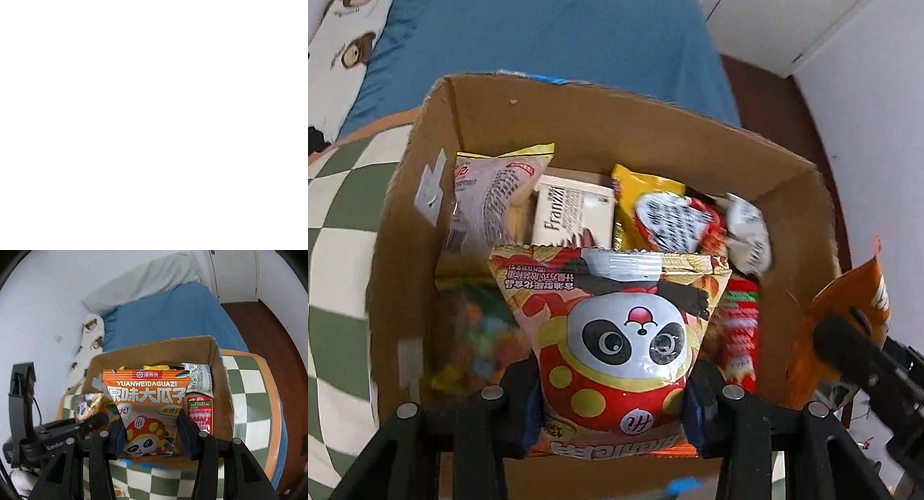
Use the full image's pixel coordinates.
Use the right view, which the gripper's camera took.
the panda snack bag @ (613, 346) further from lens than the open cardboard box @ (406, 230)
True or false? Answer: false
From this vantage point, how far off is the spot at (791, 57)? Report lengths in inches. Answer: It's about 56.1 in away.
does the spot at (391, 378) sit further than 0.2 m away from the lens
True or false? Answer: false
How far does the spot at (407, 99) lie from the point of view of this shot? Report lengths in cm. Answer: 54.8 cm from the camera.
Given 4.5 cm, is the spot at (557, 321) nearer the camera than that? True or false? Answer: false
